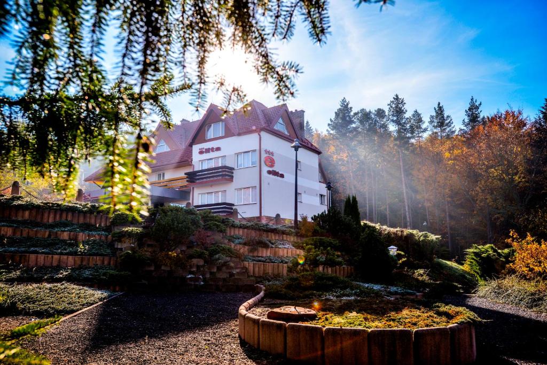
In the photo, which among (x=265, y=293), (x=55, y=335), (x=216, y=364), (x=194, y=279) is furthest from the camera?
(x=194, y=279)

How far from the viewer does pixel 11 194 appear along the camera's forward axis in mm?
12312

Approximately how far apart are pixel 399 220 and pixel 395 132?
39.7 feet

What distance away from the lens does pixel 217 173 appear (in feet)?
82.0

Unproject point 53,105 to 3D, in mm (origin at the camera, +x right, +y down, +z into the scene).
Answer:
(-716, -250, 1104)

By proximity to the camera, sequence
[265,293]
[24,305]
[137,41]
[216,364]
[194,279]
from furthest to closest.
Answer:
[194,279] > [265,293] > [24,305] > [216,364] > [137,41]

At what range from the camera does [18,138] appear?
1.16 meters

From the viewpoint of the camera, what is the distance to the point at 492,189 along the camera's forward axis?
2820 cm

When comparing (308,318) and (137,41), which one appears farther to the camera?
(308,318)

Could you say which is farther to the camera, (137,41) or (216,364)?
(216,364)

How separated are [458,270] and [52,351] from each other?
45.9 feet

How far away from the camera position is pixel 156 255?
9031 millimetres

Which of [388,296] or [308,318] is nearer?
[308,318]

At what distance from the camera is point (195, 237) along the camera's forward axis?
10500 mm

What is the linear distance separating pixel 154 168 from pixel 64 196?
28.7 m

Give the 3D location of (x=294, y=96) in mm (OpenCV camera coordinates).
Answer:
(86, -348, 1384)

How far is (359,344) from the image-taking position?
3674 millimetres

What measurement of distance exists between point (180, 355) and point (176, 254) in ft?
18.2

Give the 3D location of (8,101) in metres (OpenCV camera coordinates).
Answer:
(-0.85, -0.26, 1.09)

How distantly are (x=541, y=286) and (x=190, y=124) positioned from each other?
29467mm

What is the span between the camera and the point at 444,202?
3569cm

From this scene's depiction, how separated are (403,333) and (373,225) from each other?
14.9 m

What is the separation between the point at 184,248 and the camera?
9883 millimetres
